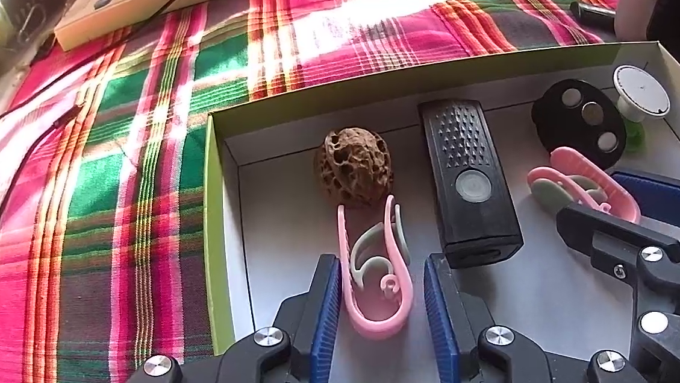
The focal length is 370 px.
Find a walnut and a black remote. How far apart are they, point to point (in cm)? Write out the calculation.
Walnut: at (352, 162), depth ≈ 12.9 cm
Black remote: at (479, 230), depth ≈ 11.7 cm
Offset across the image ≈ 4.8 cm
Depth offset = 12.9 - 11.7 = 1.2 cm
Total distance = √(offset across the image² + depth offset²) = √(4.8² + 1.2²) = 4.9 cm
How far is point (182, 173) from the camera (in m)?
0.159
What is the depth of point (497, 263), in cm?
13.2
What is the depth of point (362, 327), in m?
0.103
